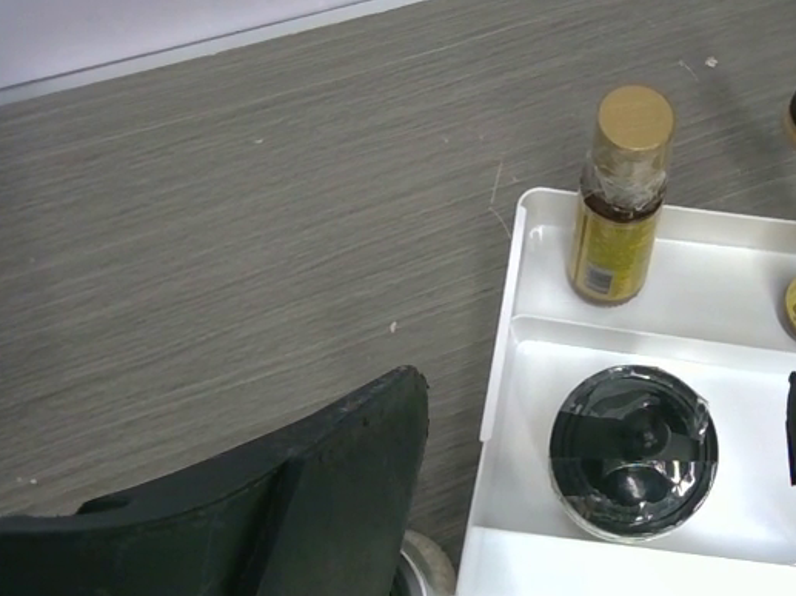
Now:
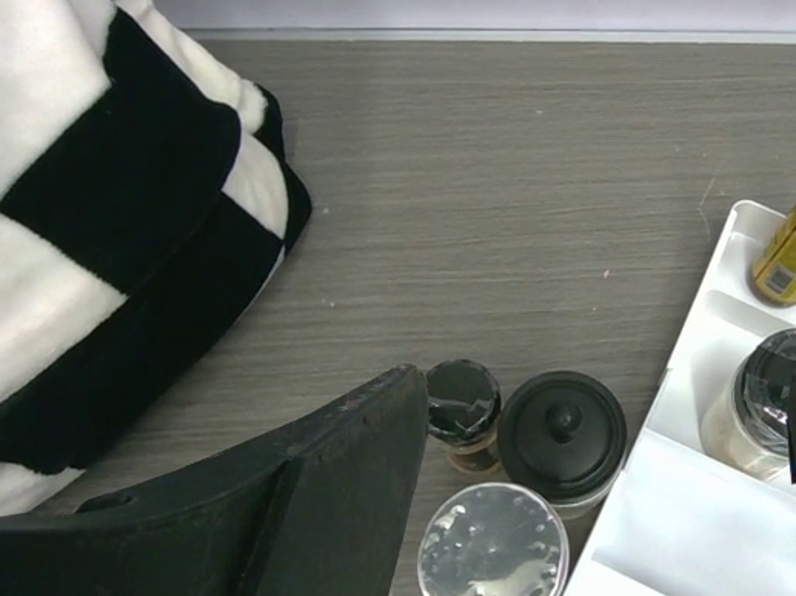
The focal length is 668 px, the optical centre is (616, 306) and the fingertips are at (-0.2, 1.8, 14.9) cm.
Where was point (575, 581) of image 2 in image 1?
out of view
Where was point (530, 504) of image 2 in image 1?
out of view
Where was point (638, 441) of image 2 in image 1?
[467, 539]
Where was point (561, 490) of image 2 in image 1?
out of view
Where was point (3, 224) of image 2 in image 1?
out of view
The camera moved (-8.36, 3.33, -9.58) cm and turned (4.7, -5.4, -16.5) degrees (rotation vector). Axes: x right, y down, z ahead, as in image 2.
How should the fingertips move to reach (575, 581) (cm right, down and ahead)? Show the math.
In image 1: out of view, so can't triangulate
Estimated depth ~ 35.3 cm
Right of the camera = (x - centre x) * depth / focal length = (575 - 616) * 35.3 / 668 = -2.2 cm
Down from the camera = (y - centre y) * depth / focal length = (581 - 306) * 35.3 / 668 = 14.5 cm
From the fingertips = (right, down, depth) - fingertips = (-2.2, 14.5, 35.3) - (-0.2, 1.8, 14.9) = (-2.0, 12.7, 20.4) cm
Would closing now pinch that exact spot? no
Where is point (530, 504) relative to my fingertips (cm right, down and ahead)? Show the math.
In image 1: out of view, so can't triangulate
Estimated depth ~ 26.3 cm
Right of the camera = (x - centre x) * depth / focal length = (530 - 616) * 26.3 / 668 = -3.4 cm
Down from the camera = (y - centre y) * depth / focal length = (504 - 306) * 26.3 / 668 = 7.8 cm
From the fingertips = (right, down, depth) - fingertips = (-3.4, 7.8, 26.3) - (-0.2, 1.8, 14.9) = (-3.2, 6.0, 11.4) cm
Would closing now pinch that exact spot? no
